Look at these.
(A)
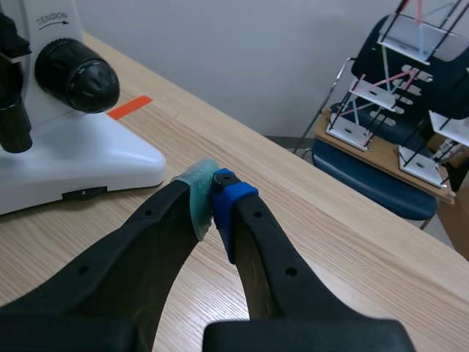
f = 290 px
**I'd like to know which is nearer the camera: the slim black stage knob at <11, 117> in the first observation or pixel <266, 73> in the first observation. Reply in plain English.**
Should be the slim black stage knob at <11, 117> in the first observation.

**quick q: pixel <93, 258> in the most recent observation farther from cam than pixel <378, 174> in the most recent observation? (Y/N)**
N.

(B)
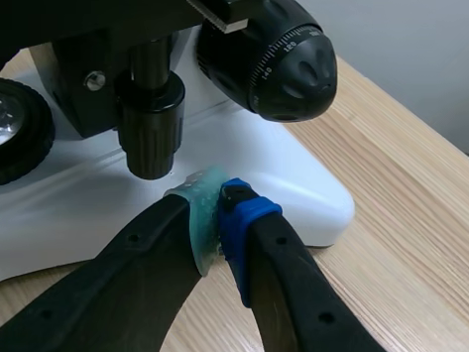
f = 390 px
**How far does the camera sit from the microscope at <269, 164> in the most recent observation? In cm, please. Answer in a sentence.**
The microscope at <269, 164> in the most recent observation sits about 24.0cm away.

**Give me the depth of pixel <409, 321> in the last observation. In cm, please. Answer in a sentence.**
I'd estimate 24.6cm.

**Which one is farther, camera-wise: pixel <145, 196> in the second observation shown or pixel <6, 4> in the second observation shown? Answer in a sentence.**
Pixel <145, 196> in the second observation shown is further away.

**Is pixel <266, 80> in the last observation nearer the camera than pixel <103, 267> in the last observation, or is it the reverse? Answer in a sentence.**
It's pixel <103, 267> in the last observation.

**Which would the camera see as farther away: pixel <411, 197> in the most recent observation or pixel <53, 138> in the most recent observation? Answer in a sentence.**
Pixel <411, 197> in the most recent observation is further away.

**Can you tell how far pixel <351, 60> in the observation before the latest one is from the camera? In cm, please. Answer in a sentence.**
Its depth is about 115.8cm.

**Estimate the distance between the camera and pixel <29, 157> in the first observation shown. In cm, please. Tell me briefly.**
Looks like 26.2cm.

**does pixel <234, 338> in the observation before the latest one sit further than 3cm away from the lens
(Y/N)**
Y.

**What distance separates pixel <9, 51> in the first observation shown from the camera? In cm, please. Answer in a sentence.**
The depth is 16.1cm.

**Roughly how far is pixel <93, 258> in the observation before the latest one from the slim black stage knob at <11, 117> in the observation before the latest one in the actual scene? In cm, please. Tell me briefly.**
About 20.1cm, straight-line.

